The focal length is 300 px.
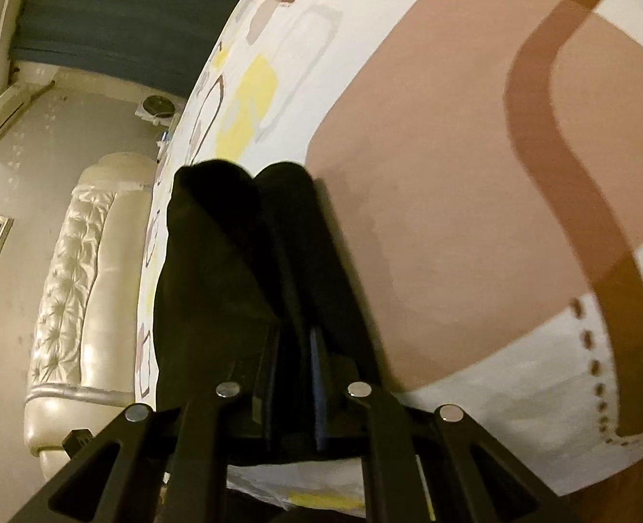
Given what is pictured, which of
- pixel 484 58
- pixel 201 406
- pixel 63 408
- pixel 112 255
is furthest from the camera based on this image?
pixel 112 255

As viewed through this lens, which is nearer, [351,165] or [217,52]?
[351,165]

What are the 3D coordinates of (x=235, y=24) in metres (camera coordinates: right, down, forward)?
(-0.257, -0.767, 0.705)

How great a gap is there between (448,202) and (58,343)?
58.67 inches

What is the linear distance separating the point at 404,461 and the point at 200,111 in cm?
88.7

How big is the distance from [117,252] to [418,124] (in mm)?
1559

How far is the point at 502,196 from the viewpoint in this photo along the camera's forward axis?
8.6cm

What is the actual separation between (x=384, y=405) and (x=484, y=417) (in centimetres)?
4.0

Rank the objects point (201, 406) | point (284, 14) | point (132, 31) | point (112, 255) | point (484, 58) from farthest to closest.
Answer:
point (132, 31) > point (112, 255) > point (284, 14) > point (484, 58) > point (201, 406)

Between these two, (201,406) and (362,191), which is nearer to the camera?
(201,406)

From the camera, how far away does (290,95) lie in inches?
9.31

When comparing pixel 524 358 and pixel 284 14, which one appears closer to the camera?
pixel 524 358

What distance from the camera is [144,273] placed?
113.0 centimetres

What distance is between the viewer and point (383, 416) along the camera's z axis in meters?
0.067

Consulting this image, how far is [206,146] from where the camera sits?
0.508 m

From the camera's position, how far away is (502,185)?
0.086 meters

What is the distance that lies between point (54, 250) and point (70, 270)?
16.03 inches

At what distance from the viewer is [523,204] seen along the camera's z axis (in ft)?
0.260

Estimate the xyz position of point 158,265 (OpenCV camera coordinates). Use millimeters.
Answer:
(-488, 13, 801)

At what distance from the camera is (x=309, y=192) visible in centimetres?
16.8

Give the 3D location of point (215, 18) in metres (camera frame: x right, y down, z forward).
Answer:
(-0.876, -2.153, 1.837)

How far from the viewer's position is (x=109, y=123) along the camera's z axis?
199.7 cm

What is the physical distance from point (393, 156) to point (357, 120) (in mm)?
42
